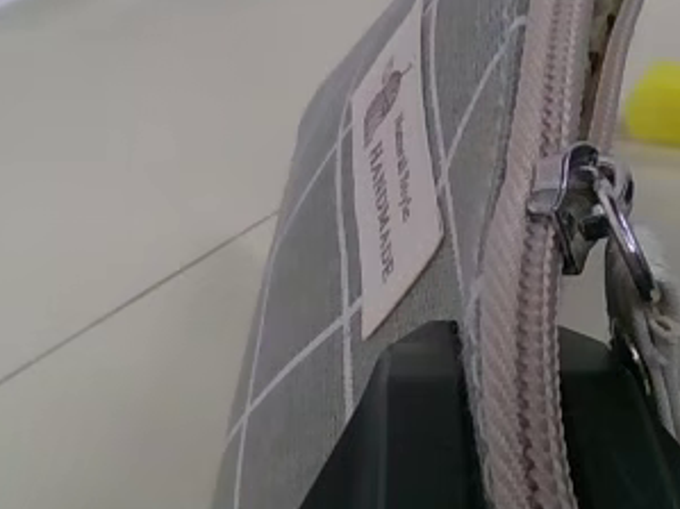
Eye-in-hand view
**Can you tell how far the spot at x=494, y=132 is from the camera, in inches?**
It's about 4 in away.

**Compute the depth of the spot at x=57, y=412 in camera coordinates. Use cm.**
About 24 cm.

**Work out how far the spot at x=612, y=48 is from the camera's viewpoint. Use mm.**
103 mm or so.

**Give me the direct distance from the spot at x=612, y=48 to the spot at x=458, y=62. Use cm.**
It's about 3 cm.

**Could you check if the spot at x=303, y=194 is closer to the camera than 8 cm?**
no

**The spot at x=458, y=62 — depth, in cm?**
The depth is 13 cm.

